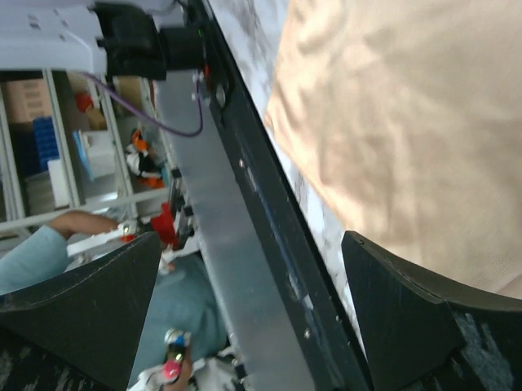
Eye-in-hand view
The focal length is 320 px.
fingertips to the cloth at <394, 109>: 0.129 m
